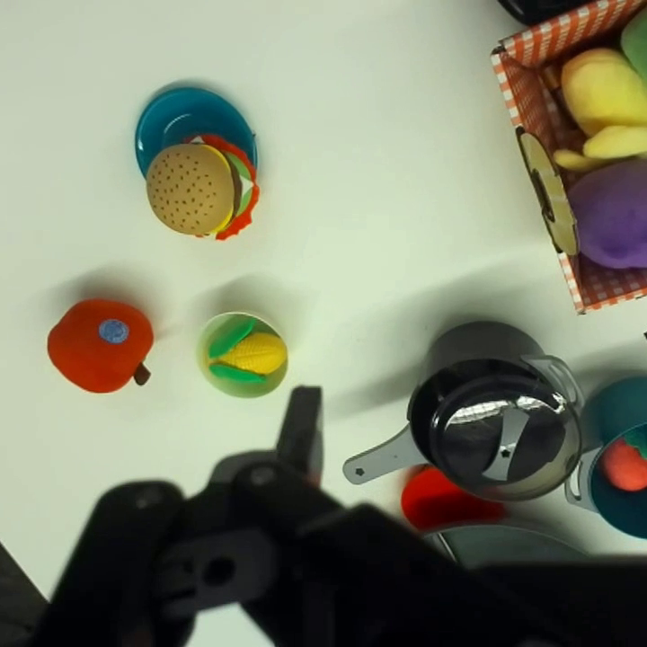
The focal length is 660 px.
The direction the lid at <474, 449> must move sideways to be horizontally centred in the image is left.
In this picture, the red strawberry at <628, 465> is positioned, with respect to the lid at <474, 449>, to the right.
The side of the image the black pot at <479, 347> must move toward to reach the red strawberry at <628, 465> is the right.
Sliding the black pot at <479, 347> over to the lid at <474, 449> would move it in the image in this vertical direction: down.
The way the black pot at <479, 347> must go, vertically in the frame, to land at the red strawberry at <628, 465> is down.
